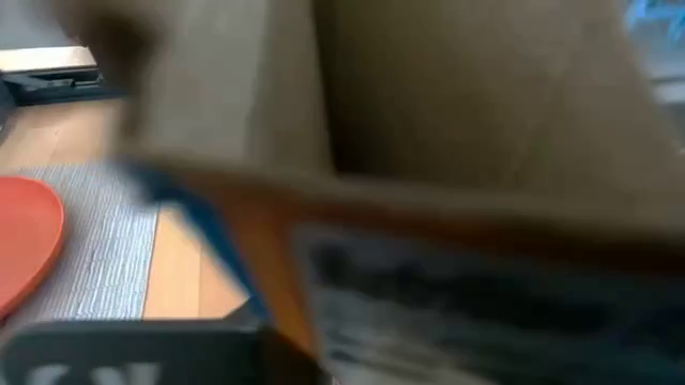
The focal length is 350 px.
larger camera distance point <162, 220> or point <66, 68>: Point <66, 68>
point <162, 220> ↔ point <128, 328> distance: 38 cm
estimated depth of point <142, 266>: 34 cm
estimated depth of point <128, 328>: 4 cm
